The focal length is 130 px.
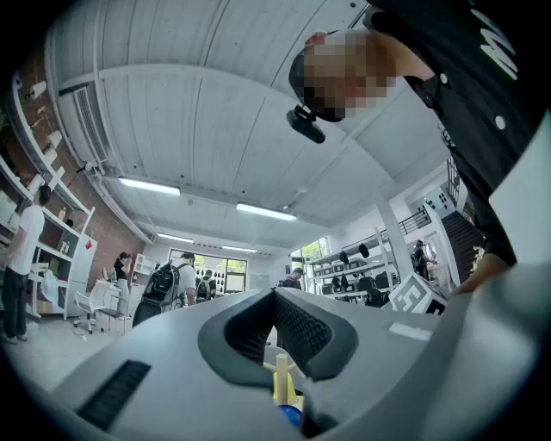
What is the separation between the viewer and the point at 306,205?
294.2cm

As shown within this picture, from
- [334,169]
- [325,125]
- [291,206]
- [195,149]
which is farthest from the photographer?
[291,206]

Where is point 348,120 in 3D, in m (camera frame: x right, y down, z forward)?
(0.967, -1.327, 1.306)

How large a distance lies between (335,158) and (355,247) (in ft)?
5.67

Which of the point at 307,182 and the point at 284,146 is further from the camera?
the point at 307,182

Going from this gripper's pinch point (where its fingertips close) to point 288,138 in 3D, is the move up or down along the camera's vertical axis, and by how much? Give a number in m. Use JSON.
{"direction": "up", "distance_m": 1.199}

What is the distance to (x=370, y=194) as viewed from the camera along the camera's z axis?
8.334 ft

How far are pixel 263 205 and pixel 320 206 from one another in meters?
1.36

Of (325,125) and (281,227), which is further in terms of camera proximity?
(281,227)

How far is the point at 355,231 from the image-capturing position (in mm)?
7034

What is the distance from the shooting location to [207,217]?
3302mm

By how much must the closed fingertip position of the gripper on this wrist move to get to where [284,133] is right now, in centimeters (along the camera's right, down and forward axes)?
(12.8, -122.8, 143.6)

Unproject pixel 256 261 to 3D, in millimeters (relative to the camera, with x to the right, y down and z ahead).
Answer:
(-795, 1838, 5738)

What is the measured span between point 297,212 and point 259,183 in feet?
4.28

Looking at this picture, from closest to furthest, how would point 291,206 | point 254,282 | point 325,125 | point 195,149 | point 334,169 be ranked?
1. point 325,125
2. point 195,149
3. point 334,169
4. point 291,206
5. point 254,282

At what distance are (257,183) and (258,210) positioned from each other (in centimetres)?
51.2

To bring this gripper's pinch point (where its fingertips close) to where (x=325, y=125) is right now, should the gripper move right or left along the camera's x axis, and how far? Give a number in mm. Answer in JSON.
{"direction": "right", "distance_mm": 598}

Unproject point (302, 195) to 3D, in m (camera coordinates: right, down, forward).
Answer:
(0.588, -0.547, 2.640)

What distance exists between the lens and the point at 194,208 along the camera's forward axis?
2962 mm

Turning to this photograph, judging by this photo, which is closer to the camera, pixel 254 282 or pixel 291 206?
pixel 291 206

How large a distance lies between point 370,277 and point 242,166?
10.435 ft

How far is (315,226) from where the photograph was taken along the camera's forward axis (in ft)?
12.39

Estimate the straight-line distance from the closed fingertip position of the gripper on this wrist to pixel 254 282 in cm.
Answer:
588.3

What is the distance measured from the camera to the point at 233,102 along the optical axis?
1169 millimetres

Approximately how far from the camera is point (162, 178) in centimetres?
203.9

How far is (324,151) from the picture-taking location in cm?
175.0

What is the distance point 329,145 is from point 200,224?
3.83 meters
